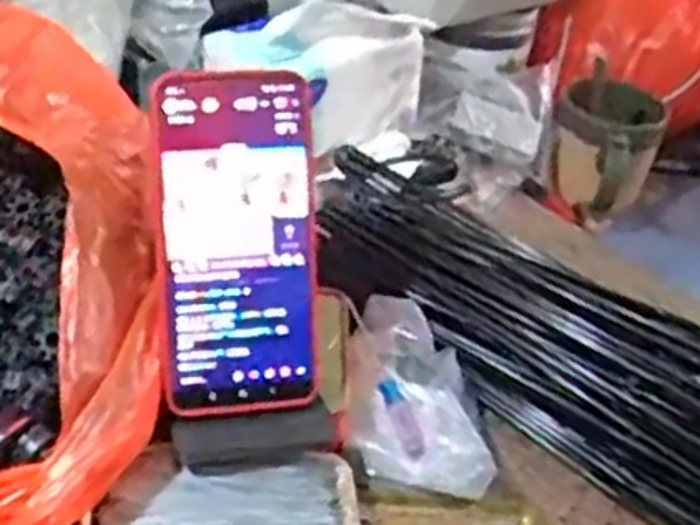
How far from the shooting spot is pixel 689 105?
1.068 metres

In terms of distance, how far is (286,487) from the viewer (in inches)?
20.06

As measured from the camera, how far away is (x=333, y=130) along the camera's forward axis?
0.787m

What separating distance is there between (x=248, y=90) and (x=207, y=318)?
112mm

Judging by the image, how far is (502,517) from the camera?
557 millimetres

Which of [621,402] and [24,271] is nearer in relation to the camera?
[24,271]

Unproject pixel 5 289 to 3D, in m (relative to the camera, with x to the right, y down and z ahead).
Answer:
(-0.168, 0.014, 0.492)

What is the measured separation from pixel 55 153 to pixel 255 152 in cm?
9.6

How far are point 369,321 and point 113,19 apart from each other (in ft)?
0.946

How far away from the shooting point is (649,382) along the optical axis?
0.585 metres

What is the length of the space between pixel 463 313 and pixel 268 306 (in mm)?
162

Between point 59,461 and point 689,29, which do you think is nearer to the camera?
point 59,461

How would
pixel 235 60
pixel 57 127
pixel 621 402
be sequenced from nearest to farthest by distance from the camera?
pixel 57 127 → pixel 621 402 → pixel 235 60

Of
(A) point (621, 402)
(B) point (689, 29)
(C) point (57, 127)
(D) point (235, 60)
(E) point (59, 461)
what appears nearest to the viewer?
(E) point (59, 461)

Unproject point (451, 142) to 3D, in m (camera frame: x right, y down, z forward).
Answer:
(0.079, -0.095, 0.830)

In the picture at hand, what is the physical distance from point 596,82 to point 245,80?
1.478ft

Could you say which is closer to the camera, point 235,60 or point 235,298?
point 235,298

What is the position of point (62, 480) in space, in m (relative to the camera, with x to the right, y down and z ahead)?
(-0.126, 0.096, 0.447)

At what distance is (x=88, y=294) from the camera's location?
0.471 m

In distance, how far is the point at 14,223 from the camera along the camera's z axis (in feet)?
1.728

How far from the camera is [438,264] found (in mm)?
641

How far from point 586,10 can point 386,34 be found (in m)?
0.286

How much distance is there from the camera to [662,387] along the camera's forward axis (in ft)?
1.908
